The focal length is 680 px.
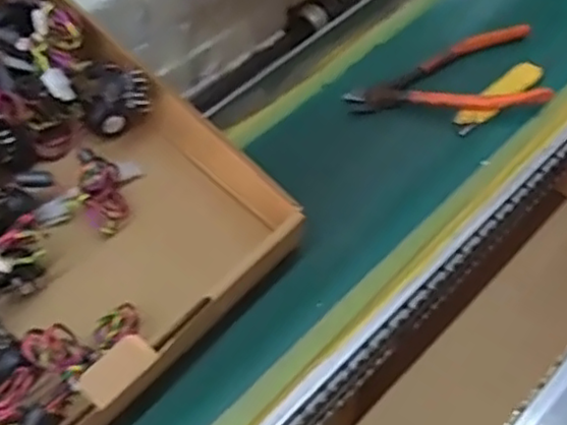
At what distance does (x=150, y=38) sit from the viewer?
0.619 meters

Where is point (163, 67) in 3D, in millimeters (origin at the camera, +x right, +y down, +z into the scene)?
(-110, -133, 643)

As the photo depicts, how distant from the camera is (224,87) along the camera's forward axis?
703 millimetres

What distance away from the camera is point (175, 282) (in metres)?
0.456

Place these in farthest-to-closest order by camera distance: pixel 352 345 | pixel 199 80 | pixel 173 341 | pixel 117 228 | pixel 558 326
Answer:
pixel 199 80 > pixel 558 326 > pixel 117 228 > pixel 352 345 > pixel 173 341

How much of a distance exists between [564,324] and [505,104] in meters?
0.186

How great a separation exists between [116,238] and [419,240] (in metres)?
0.201

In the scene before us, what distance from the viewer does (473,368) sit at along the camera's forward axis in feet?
1.710

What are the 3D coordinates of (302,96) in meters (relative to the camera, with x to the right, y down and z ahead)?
(0.016, -0.094, 0.553)

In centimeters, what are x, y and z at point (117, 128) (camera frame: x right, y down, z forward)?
(-11.4, -5.7, 48.0)

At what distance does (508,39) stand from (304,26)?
0.794ft

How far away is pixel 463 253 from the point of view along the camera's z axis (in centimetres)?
45.1

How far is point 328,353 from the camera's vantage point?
1.327 feet

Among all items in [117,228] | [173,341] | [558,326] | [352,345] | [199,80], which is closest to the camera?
[173,341]

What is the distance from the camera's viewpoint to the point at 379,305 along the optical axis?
42.3 cm

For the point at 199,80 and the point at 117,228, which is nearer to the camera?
the point at 117,228

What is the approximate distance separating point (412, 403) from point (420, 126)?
209 mm

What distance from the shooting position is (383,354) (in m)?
0.441

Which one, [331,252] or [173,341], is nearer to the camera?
[173,341]

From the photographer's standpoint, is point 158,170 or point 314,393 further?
point 158,170

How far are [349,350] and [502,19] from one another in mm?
377

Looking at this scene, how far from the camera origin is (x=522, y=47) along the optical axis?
56.6 cm

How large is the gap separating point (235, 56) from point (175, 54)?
0.254 ft
